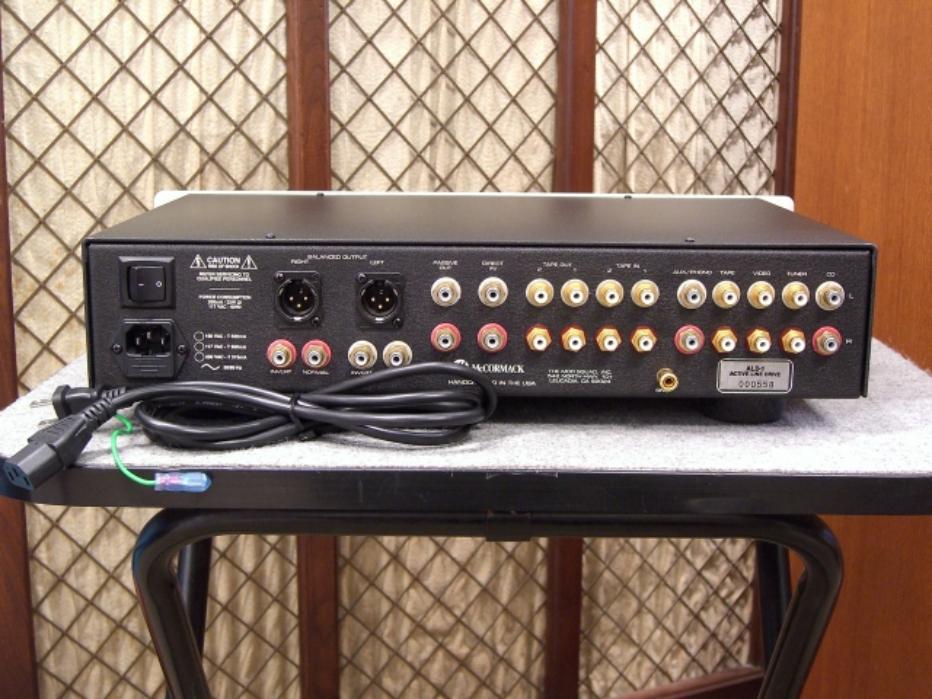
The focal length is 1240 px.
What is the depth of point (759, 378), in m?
0.69
